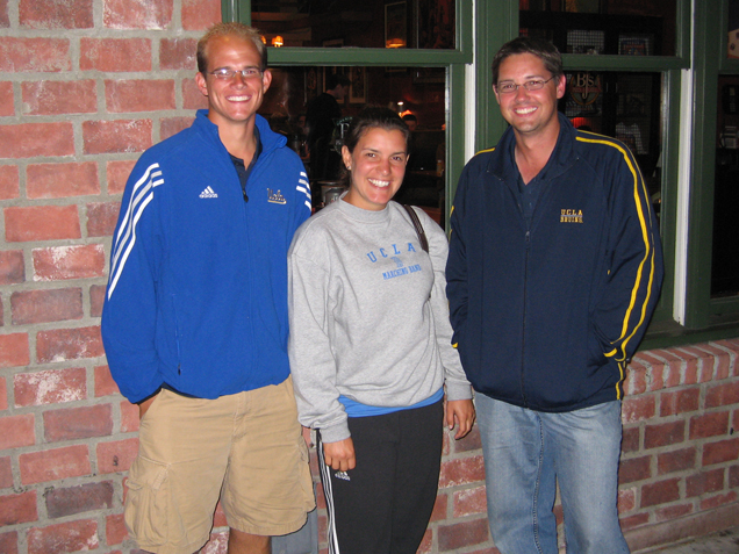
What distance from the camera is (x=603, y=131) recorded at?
3.37 m

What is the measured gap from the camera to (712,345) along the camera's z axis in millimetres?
3384

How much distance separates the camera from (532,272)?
221 centimetres

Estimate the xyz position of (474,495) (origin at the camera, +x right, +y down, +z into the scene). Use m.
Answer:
(0.43, 0.90, 2.96)

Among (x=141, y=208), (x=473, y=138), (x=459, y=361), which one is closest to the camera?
(x=141, y=208)

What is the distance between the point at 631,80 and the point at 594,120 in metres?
0.24

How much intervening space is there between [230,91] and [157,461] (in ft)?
3.72

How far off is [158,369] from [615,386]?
142 cm

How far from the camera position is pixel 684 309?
338 centimetres

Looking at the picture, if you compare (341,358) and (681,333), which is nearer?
(341,358)

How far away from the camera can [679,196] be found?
10.9 ft

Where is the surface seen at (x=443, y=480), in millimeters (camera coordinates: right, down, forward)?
(297, 822, 2886)

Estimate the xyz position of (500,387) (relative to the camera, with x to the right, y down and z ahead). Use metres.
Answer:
(0.42, 0.35, 2.30)

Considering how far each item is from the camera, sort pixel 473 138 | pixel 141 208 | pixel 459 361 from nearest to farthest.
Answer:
pixel 141 208 → pixel 459 361 → pixel 473 138

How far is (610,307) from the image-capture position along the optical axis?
2170 millimetres

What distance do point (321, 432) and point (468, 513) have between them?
1.16 metres

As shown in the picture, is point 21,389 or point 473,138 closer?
point 21,389

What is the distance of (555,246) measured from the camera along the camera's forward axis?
2.18 metres

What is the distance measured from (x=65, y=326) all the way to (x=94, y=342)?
0.11 metres

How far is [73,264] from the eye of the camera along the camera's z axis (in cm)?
233

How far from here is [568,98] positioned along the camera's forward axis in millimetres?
3307

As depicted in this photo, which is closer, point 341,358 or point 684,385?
point 341,358

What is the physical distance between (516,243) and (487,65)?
96 centimetres
